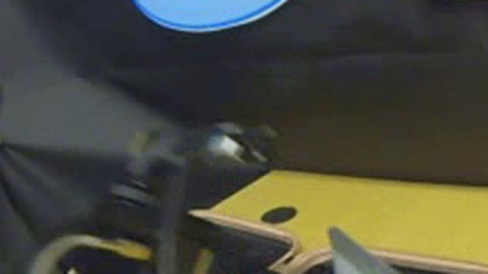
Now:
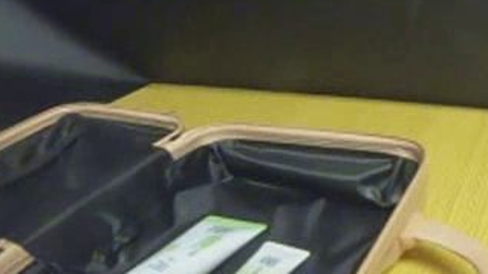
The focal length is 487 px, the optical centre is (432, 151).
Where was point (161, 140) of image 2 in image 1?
[276, 262]
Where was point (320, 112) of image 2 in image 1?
[433, 206]
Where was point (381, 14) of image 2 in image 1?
[479, 112]
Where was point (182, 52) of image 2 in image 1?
[295, 148]
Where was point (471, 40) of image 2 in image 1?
out of view
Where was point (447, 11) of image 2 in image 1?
out of view
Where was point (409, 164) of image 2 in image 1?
out of view
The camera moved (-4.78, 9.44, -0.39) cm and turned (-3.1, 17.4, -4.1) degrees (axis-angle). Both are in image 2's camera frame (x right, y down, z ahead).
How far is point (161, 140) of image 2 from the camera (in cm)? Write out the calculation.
Same point in image 1: (276, 262)
Lens distortion: too large to triangulate
Estimated depth ≈ 39.8 cm
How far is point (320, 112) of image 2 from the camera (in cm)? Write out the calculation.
Same point in image 1: (433, 206)
Lens distortion: too large to triangulate
Estimated depth ≈ 59.6 cm
